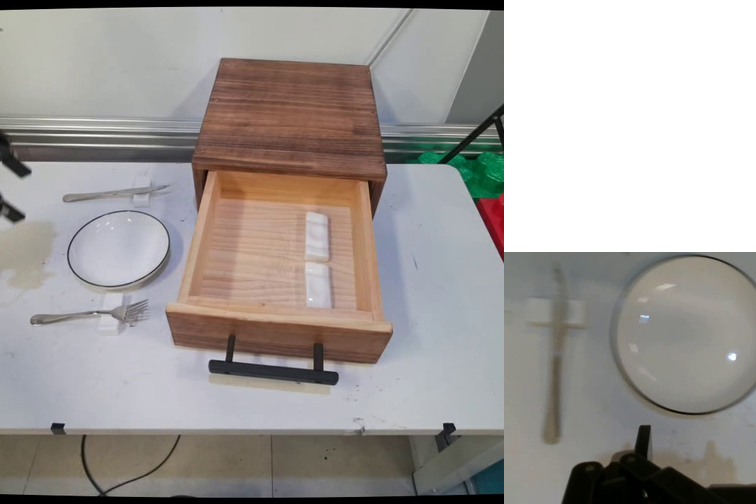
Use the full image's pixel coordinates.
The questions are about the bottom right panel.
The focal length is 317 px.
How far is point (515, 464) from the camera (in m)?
0.401
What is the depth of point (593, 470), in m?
0.119
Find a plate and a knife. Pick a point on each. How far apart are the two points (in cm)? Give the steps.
Plate: at (692, 335), depth ~ 38.9 cm
Knife: at (557, 352), depth ~ 40.9 cm
Offset in the image plane ~ 17.3 cm
Depth offset = 40.9 - 38.9 = 2.0 cm
Distance = sqrt(offset in the image plane**2 + depth offset**2) = sqrt(17.3**2 + 2.0**2) = 17.4 cm
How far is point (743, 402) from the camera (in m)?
0.375
